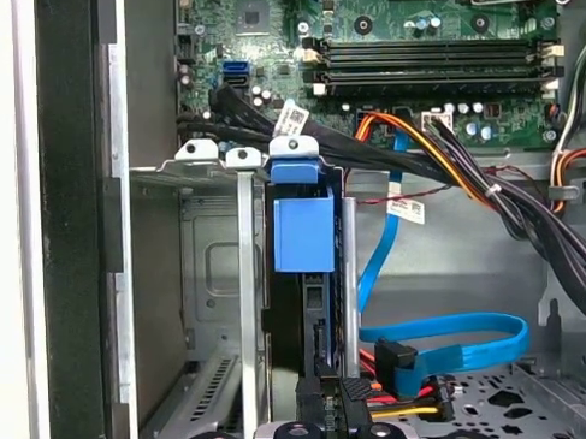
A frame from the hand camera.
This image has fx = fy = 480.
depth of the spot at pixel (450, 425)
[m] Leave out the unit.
0.254
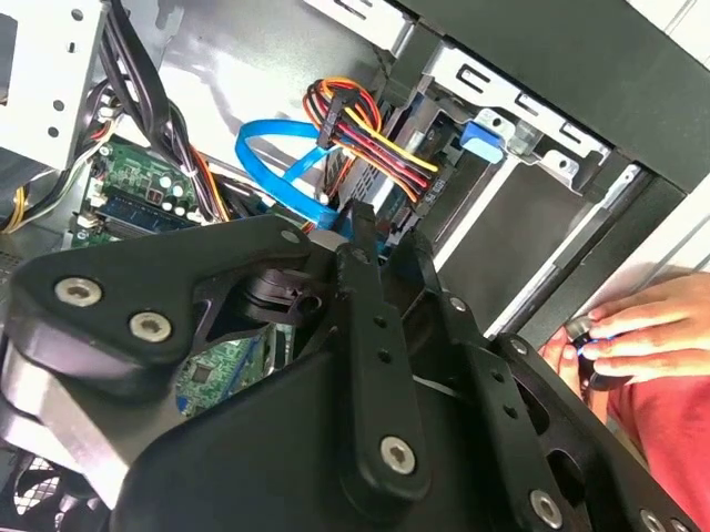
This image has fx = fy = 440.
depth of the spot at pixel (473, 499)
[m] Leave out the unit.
0.069
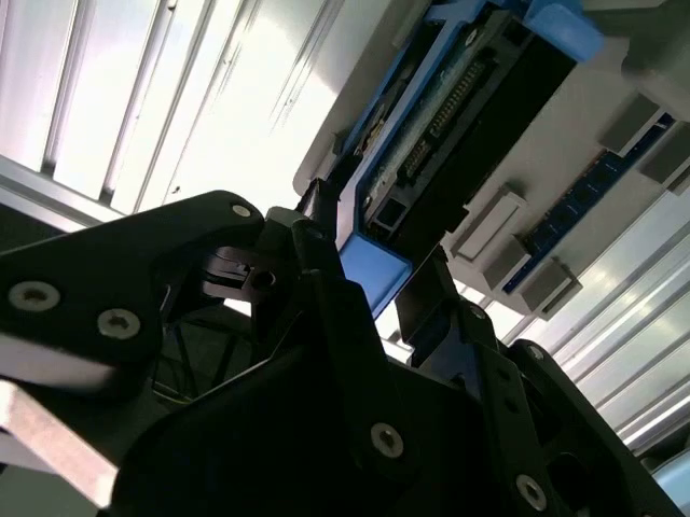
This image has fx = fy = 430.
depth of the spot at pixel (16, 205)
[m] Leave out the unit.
0.297
